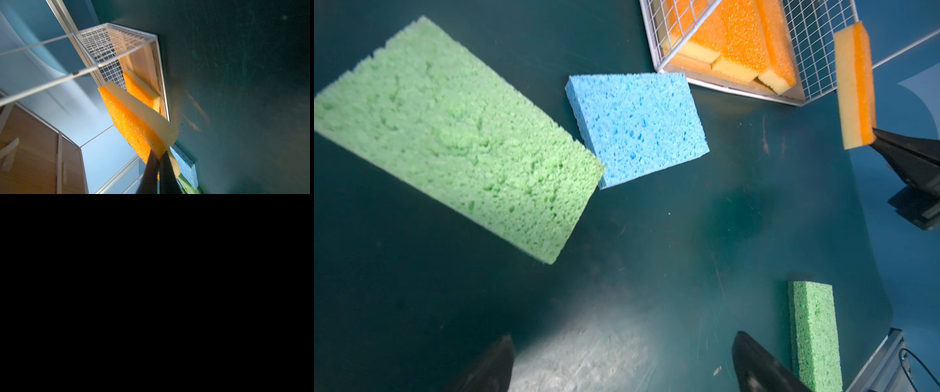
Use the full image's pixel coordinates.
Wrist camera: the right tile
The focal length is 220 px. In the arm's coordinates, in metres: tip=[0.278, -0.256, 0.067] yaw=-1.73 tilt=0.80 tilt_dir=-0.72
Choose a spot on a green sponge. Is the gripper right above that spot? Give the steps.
Green sponge: pixel (456, 135)
Where the gripper would land: (579, 312)
Error right in the image ≈ -0.071 m
Error up in the image ≈ 0.089 m
Image right, in the arm's axes = (cos(yaw), sin(yaw)) = (cos(-1.73), sin(-1.73)) = (-0.159, -0.987)
Image up, in the arm's axes = (-sin(yaw), cos(yaw)) = (0.987, -0.159)
Move = error right × image right + error up × image up = -0.071 × (-0.159, -0.987) + 0.089 × (0.987, -0.159) = (0.099, 0.056) m
New position = tip + move = (0.278, -0.256) + (0.099, 0.056) = (0.377, -0.200) m
Distance to move = √(0.099² + 0.056²) = 0.114 m
Lined up (within 0.02 m)? 0.114 ≥ 0.02, so no
